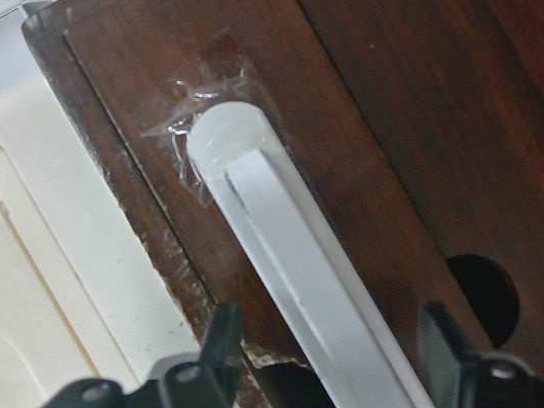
Query: As seen in the photo, which lies farther from the camera: the white handle near (287,249) or the spot at pixel (477,213)?
Result: spot at pixel (477,213)
Query: As seen in the photo, which lies farther from the camera: the spot at pixel (84,164) or the spot at pixel (246,191)?
Result: spot at pixel (84,164)
Query: As seen in the photo, which lies farther from the camera: the spot at pixel (377,380) or the spot at pixel (128,246)?
Result: spot at pixel (128,246)
Query: camera to the spot at pixel (535,373) distance pls
Report lengths in centimeters. Leave out the unit.
Result: 17.6
Query: How far away does the spot at pixel (121,267) sit from the point where this was shot? Report lengths in centimeters. Leave out the unit.
Result: 17.9
